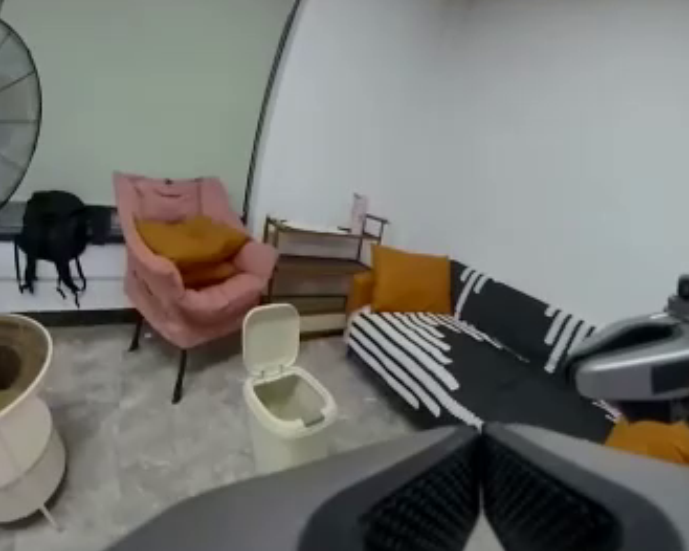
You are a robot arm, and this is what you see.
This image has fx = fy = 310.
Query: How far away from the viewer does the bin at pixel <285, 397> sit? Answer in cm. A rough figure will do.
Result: roughly 113 centimetres
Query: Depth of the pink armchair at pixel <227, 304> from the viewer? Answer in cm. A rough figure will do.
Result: roughly 151 centimetres
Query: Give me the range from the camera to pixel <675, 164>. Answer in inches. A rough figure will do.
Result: roughly 31 inches
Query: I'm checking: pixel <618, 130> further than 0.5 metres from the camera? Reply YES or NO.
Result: YES
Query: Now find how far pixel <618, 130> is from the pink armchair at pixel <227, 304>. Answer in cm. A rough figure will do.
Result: roughly 200 centimetres
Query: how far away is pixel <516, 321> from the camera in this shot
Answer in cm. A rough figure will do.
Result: roughly 144 centimetres
